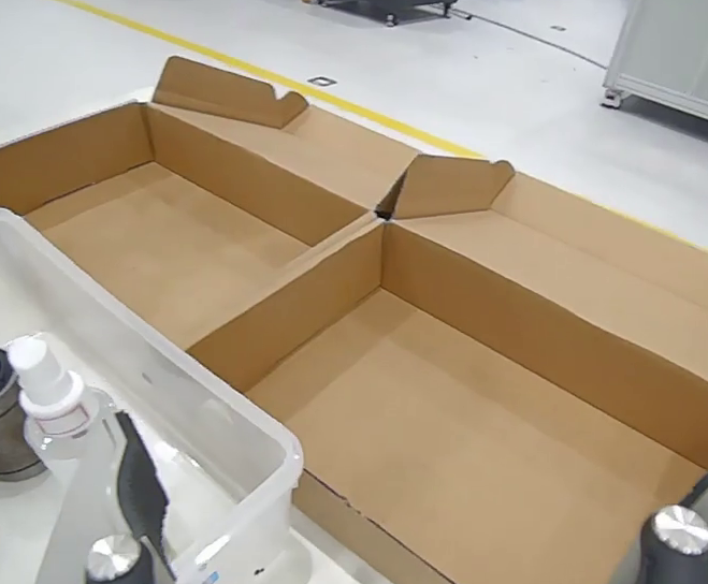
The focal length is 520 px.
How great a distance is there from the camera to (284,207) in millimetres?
530

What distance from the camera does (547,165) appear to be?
2.21 meters

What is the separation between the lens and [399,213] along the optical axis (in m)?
0.45

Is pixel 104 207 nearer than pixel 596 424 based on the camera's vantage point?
No

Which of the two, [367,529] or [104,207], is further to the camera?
[104,207]

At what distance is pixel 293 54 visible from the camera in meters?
3.17

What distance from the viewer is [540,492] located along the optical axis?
0.33m

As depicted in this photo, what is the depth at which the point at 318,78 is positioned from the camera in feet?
9.37

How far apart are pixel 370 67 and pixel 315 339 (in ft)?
9.75

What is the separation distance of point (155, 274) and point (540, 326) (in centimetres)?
33.8

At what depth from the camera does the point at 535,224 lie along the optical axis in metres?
0.58

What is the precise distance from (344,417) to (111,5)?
416.5 cm

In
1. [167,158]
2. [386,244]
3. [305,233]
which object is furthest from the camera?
[167,158]

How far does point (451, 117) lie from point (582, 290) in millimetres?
2322

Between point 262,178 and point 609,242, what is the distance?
369 millimetres

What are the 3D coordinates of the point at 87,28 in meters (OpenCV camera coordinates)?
(-1.512, -1.479, 3.302)

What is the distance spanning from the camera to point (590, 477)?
1.091 feet

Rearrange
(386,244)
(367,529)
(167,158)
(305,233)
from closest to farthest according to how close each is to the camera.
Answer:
(367,529) < (386,244) < (305,233) < (167,158)

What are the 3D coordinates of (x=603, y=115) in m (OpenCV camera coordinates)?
(1.345, -0.976, 2.834)

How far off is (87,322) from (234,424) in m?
0.15

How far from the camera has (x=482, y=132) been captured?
2.45 m

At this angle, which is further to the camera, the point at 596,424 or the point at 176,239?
the point at 176,239

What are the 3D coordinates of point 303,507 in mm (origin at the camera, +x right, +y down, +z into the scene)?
(-35, 133, 309)
